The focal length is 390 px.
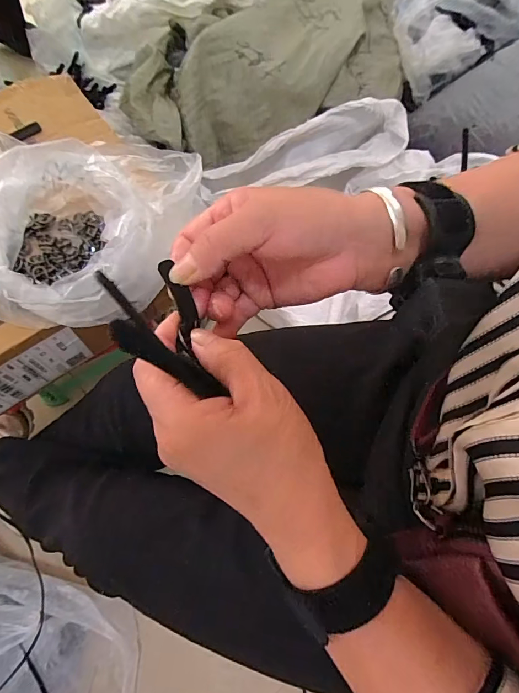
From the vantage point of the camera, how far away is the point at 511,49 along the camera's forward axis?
3.017 feet

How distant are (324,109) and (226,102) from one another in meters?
0.188

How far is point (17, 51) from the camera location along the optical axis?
1.114 m

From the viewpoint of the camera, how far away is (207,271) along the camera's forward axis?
216 mm

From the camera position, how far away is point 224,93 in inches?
29.79

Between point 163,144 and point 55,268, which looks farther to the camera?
point 163,144

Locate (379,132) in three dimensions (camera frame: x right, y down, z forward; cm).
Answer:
(24.5, -44.1, 84.1)

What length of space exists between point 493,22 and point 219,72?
71.6 centimetres

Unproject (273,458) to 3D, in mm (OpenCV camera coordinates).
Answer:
(6, 52, 179)

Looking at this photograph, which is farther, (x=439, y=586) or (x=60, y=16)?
(x=60, y=16)

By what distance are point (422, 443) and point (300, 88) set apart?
72.2 centimetres

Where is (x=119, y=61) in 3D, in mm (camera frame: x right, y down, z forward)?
(-325, -656, 905)

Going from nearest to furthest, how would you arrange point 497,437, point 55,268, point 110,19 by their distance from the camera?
point 497,437 < point 55,268 < point 110,19

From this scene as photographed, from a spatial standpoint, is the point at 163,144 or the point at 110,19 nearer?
the point at 163,144

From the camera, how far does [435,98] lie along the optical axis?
2.978 feet

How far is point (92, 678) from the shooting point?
56.1 cm

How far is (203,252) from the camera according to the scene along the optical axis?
0.211 metres

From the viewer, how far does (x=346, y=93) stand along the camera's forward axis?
0.761 meters

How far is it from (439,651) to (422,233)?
0.684 ft

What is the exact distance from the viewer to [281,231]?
0.209 m

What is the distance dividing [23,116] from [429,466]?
0.658 metres

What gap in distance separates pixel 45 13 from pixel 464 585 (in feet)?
4.326

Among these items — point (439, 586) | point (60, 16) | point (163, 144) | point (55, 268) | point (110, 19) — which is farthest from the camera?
point (60, 16)
